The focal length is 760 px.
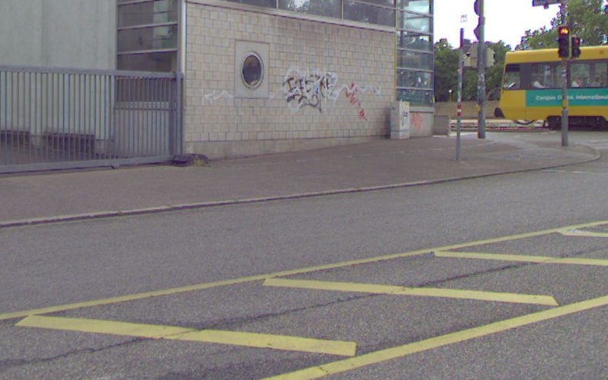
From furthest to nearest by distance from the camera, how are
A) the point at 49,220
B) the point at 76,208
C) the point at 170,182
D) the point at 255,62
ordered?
the point at 255,62
the point at 170,182
the point at 76,208
the point at 49,220

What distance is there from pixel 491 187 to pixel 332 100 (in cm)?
989

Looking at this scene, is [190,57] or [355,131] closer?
[190,57]

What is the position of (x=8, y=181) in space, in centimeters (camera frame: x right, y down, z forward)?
(-475, -9, 1177)

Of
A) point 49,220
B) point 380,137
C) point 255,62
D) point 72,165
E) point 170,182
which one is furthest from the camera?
point 380,137

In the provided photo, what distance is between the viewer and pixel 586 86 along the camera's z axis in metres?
33.8

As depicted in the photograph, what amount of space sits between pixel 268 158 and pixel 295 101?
431 centimetres

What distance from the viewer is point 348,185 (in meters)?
13.3

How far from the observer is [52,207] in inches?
387

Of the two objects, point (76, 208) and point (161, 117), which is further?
point (161, 117)

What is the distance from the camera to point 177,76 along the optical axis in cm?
1691

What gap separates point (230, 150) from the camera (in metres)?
18.6

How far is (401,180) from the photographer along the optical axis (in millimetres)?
14163

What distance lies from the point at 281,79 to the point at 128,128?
4.48 metres

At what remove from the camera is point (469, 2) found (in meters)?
27.2

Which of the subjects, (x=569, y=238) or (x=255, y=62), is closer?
(x=569, y=238)

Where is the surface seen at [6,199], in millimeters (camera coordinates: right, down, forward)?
(-4199, 162, 10340)

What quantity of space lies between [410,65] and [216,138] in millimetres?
9619

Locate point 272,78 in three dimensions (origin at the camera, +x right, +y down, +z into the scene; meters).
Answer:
(-0.84, -2.80, 19.94)

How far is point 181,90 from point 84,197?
693cm

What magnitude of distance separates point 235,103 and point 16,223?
10.4m

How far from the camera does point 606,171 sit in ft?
48.5

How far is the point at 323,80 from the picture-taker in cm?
2173
